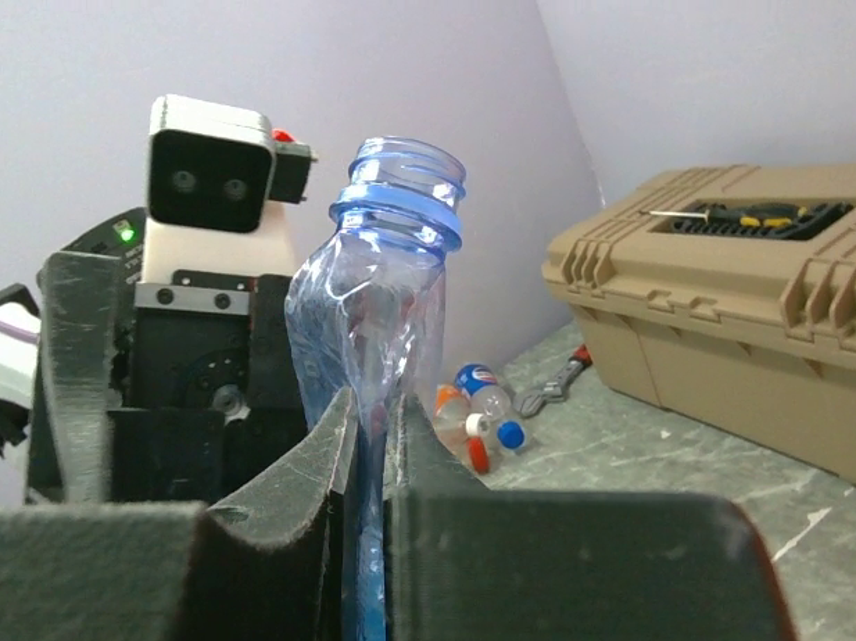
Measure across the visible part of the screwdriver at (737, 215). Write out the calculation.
Physical span ≈ 13.5 cm
Endpoints: (658, 215), (803, 215)
Apparent span = 803 − 658 = 145 px
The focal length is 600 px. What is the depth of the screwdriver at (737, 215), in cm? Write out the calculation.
Depth = focal length × physical span ÷ apparent span = 600 × 13.5 ÷ 145 = 55.9 cm
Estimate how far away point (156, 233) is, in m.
0.224
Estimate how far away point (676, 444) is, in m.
0.639
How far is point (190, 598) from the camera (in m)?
0.033
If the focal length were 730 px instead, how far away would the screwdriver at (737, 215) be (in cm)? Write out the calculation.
Depth = focal length × physical span ÷ apparent span = 730 × 13.5 ÷ 145 = 68.0 cm
